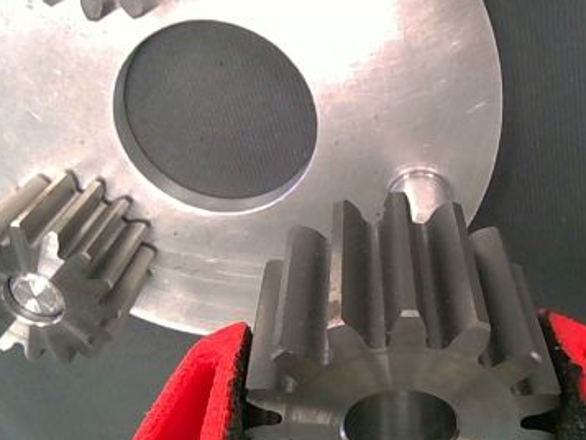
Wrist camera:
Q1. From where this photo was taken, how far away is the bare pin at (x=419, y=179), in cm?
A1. 14.8

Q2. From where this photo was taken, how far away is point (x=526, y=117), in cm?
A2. 14.7

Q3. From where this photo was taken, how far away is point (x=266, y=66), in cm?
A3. 14.9

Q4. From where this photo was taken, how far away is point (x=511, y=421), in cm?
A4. 8.2

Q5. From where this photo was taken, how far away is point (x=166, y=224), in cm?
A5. 16.7

